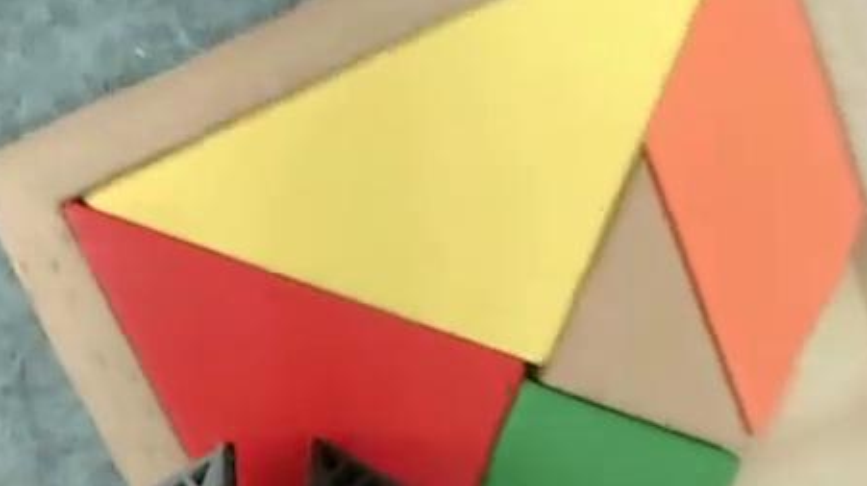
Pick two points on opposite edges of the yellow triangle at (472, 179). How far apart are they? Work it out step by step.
Actual size ≈ 4.5 cm
Edge pixels: (407, 41), (553, 348)
Size in pixels = √((553 − 407)² + (348 − 41)²) = 340 px
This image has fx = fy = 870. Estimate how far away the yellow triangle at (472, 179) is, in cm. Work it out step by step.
Distance = focal length × actual size ÷ size in pixels = 870 × 4.5 ÷ 340 = 11.5 cm
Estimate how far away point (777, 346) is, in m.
0.123
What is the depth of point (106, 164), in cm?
11.4
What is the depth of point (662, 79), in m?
0.113
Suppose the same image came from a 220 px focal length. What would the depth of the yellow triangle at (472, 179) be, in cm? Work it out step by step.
Distance = focal length × actual size ÷ size in pixels = 220 × 4.5 ÷ 340 = 2.9 cm
